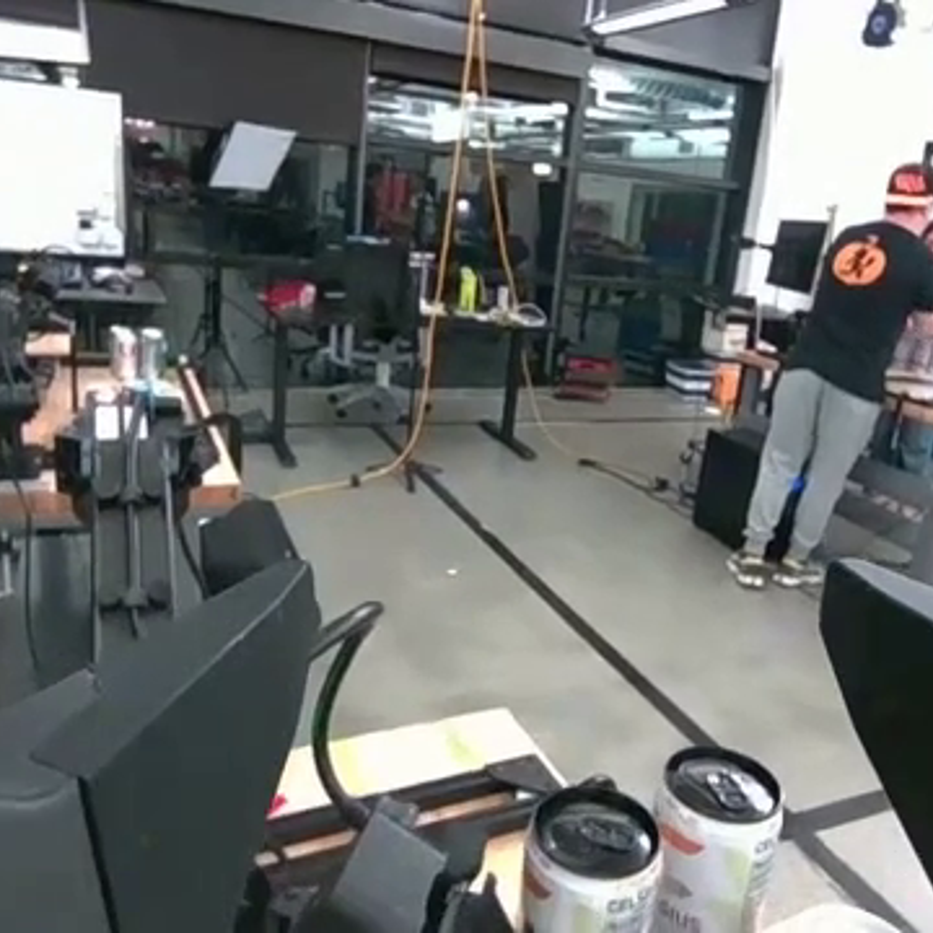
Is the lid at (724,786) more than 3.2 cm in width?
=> Yes
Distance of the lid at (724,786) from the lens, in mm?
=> 387 mm
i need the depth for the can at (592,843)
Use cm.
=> 34.3 cm
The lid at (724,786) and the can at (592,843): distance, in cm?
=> 7.8 cm
